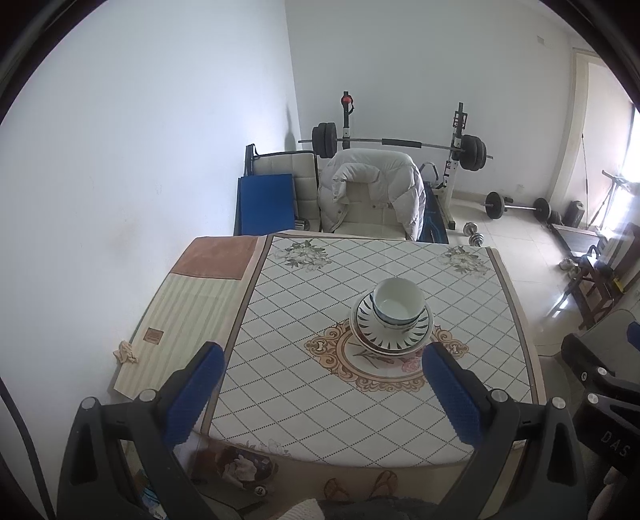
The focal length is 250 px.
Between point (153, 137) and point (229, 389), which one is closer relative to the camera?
point (229, 389)

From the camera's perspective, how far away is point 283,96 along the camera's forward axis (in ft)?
5.178

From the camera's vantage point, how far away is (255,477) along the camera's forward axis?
692 millimetres

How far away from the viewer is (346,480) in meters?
0.784

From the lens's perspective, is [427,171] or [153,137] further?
[427,171]

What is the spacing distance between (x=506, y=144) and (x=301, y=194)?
216.0cm

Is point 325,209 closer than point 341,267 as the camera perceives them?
No

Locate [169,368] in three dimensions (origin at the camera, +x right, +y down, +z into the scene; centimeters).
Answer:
(-40.0, 25.3, 52.3)

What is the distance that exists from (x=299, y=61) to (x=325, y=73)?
0.268 meters

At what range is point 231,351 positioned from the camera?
21.98 inches

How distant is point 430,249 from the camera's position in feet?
2.459

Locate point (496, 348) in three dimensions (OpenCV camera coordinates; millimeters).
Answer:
(445, 193, 487)

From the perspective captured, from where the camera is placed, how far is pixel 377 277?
0.687 m

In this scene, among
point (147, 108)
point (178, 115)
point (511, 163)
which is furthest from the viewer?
point (511, 163)

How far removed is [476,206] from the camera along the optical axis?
216.9 cm

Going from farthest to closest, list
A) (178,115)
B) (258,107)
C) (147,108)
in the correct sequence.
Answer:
1. (258,107)
2. (178,115)
3. (147,108)

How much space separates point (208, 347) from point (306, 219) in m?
1.360

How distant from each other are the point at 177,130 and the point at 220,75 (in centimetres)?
41.7

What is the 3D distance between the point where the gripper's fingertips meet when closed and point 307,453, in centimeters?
40.9

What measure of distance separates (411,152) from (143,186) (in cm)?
214.5

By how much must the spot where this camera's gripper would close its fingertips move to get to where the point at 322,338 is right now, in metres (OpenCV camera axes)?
(0.003, 0.123, 0.439)

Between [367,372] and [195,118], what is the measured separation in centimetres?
106.0

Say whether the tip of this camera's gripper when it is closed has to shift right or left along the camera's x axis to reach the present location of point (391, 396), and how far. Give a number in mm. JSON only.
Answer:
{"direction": "right", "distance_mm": 148}

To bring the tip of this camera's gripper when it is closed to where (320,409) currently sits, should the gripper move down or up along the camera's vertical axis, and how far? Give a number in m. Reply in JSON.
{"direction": "down", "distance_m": 0.248}

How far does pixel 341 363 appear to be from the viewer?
1.708ft

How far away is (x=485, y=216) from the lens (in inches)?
80.53

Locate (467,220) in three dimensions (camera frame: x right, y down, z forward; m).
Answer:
(1.384, -0.490, 1.994)
